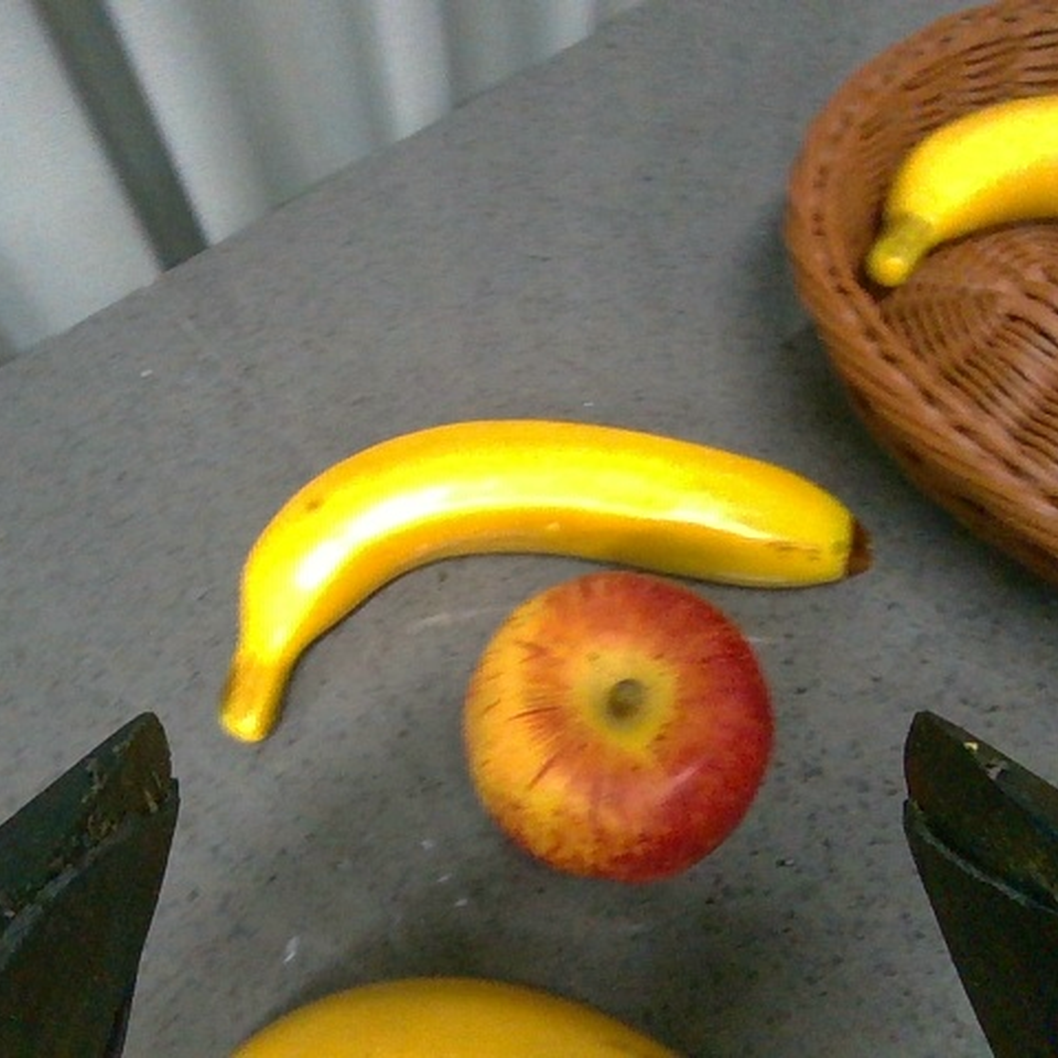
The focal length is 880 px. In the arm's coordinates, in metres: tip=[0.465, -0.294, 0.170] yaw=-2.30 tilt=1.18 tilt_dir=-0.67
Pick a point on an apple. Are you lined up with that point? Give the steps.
Apple: at (620, 715)
Spot straight below the gripper: (548, 981)
Error right in the image ~ 0.021 m
Error up in the image ~ 0.040 m
Image right, in the arm's axes = (cos(yaw), sin(yaw)) = (cos(-2.30), sin(-2.30)) = (-0.666, -0.746)
Image up, in the arm's axes = (-sin(yaw), cos(yaw)) = (0.746, -0.666)
Move = error right * image right + error up * image up = 0.021 * (-0.666, -0.746) + 0.040 * (0.746, -0.666) = (0.016, -0.042) m
New position = tip + move = (0.465, -0.294) + (0.016, -0.042) = (0.481, -0.336) m
Length of the move = sqrt(0.016**2 + (-0.042)**2) = 0.045 m
Lined up (within 0.02 m)? 0.045 >= 0.02, so no
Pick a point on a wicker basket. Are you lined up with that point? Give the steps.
Wicker basket: at (992, 373)
Spot straight below the gripper: (548, 981)
Error right in the image ~ 0.158 m
Error up in the image ~ 0.173 m
Image right, in the arm's axes = (cos(yaw), sin(yaw)) = (cos(-2.30), sin(-2.30)) = (-0.666, -0.746)
Image up, in the arm's axes = (-sin(yaw), cos(yaw)) = (0.746, -0.666)
Move = error right * image right + error up * image up = 0.158 * (-0.666, -0.746) + 0.173 * (0.746, -0.666) = (0.024, -0.233) m
New position = tip + move = (0.465, -0.294) + (0.024, -0.233) = (0.489, -0.527) m
Length of the move = sqrt(0.024**2 + (-0.233)**2) = 0.234 m
Lined up (within 0.02 m)? 0.234 >= 0.02, so no
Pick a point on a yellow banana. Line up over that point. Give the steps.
Yellow banana: at (605, 494)
Spot straight below the gripper: (548, 981)
Error right in the image ~ 0.026 m
Error up in the image ~ 0.120 m
Image right, in the arm's axes = (cos(yaw), sin(yaw)) = (cos(-2.30), sin(-2.30)) = (-0.666, -0.746)
Image up, in the arm's axes = (-sin(yaw), cos(yaw)) = (0.746, -0.666)
Move = error right * image right + error up * image up = 0.026 * (-0.666, -0.746) + 0.120 * (0.746, -0.666) = (0.072, -0.099) m
New position = tip + move = (0.465, -0.294) + (0.072, -0.099) = (0.537, -0.393) m
Length of the move = sqrt(0.072**2 + (-0.099)**2) = 0.122 m
Lined up before the move (within 0.02 m)? 0.122 >= 0.02, so no
